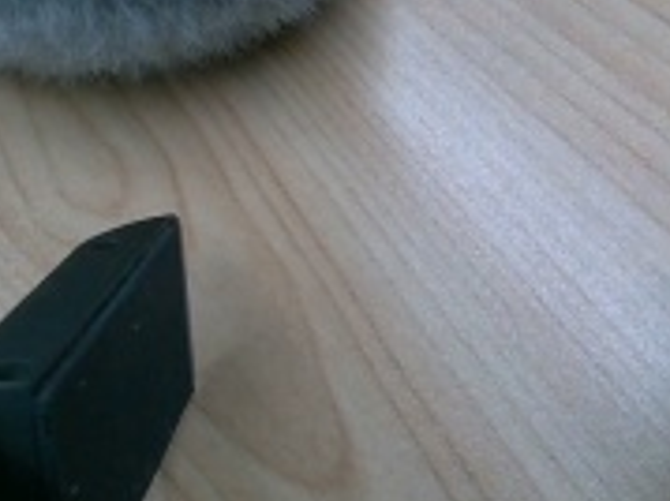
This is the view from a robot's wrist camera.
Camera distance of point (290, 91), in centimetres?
13 cm
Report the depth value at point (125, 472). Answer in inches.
3 in
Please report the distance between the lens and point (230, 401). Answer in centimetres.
11 cm
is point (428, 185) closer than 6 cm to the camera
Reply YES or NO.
NO
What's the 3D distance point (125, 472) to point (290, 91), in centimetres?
7 cm
